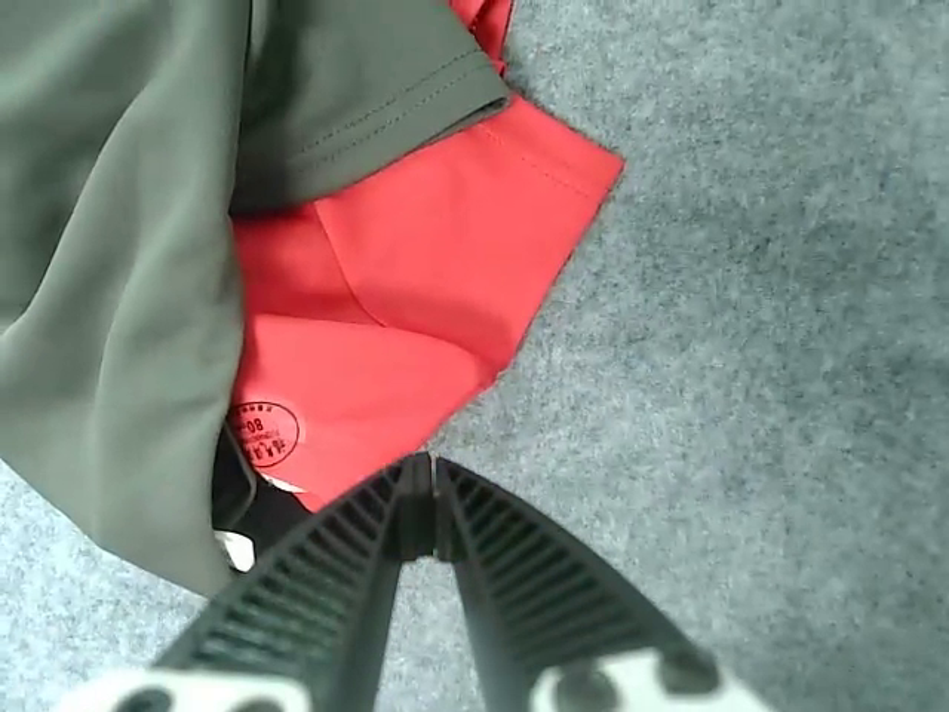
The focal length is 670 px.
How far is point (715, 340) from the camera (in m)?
0.243
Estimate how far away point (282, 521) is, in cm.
22.2
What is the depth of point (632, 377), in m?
0.248
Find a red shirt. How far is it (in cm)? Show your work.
Position in the image: (415, 284)
Opposite edges: (232, 392), (617, 157)
Apparent size = √((617 − 232)² + (392 − 157)²) = 451 px
Real size ≈ 15.2 cm
Depth = focal length × real size / apparent size = 670 × 15.2 / 451 = 22.6 cm
